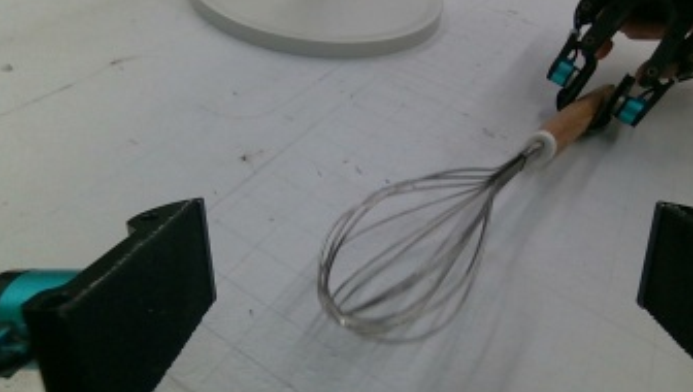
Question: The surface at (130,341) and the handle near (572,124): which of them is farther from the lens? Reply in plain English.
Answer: Of the surface at (130,341) and the handle near (572,124), the camera is farther from the handle near (572,124).

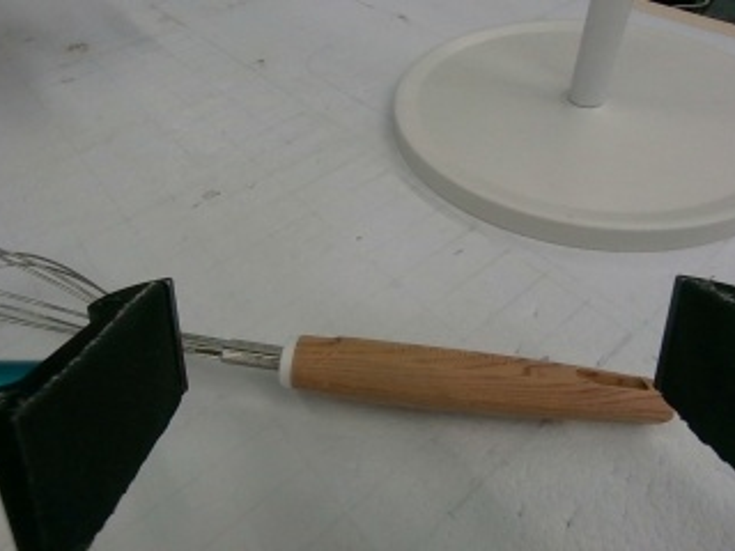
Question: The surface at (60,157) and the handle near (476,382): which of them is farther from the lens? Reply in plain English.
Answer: Of the surface at (60,157) and the handle near (476,382), the camera is farther from the surface at (60,157).

